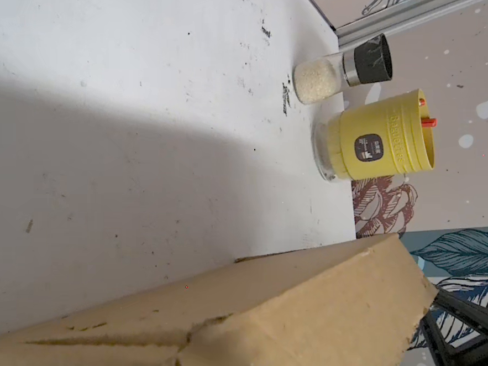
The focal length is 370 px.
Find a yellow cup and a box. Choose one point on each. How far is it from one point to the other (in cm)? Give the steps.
Yellow cup: at (375, 141), depth ≈ 55.3 cm
Box: at (190, 362), depth ≈ 9.7 cm
Difference across the image ≈ 29.9 cm
Depth difference = 55.3 - 9.7 = 45.6 cm
Total distance = √(difference across the image² + depth difference²) = √(29.9² + 45.6²) = 54.5 cm
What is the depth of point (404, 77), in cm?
78.1
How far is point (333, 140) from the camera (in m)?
0.596
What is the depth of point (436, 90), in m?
0.740
